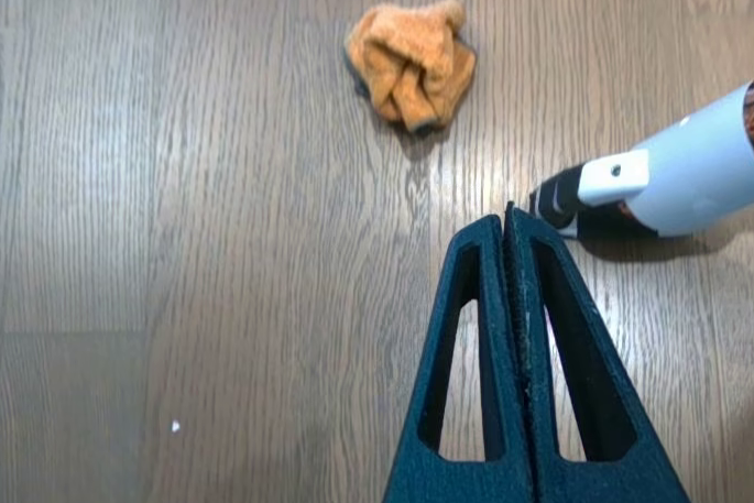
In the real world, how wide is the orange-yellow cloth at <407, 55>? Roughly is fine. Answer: approx. 10 cm
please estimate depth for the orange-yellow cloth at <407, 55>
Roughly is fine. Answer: approx. 60 cm
